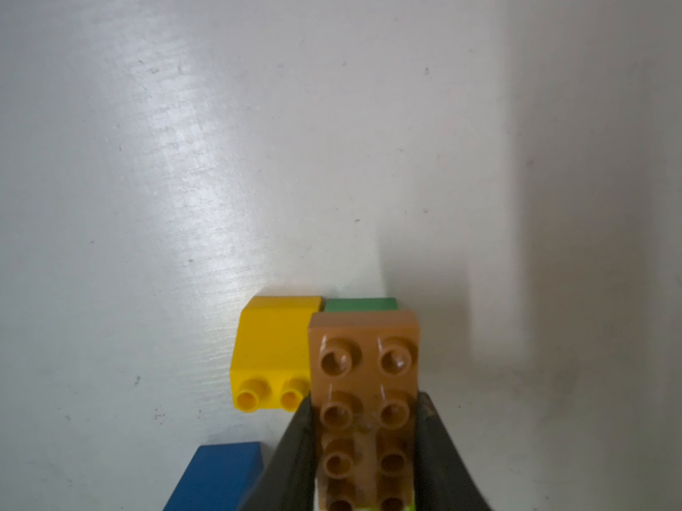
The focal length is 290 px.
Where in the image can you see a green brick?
(360,304)

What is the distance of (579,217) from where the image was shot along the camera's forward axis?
123 mm

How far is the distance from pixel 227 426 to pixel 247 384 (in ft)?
0.206

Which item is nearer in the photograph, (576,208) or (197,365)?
(576,208)

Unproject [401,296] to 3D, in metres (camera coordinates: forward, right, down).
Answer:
(0.133, 0.029, 0.018)

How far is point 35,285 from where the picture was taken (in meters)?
0.131

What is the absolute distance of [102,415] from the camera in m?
0.150

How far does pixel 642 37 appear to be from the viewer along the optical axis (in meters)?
0.104

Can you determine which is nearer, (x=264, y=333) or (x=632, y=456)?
(x=264, y=333)

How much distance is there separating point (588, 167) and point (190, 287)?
0.181 metres

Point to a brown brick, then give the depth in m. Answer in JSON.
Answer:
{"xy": [366, 363], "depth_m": 0.085}

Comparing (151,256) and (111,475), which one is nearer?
(151,256)

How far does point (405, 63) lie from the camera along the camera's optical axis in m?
0.107

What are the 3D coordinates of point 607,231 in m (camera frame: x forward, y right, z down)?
(0.124, 0.122, -0.010)

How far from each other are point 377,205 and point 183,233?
0.084 m

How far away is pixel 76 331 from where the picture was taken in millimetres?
137

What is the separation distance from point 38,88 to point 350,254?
0.129 metres

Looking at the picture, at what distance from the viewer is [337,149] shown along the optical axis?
11.5 cm

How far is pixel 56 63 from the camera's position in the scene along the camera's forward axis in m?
0.109
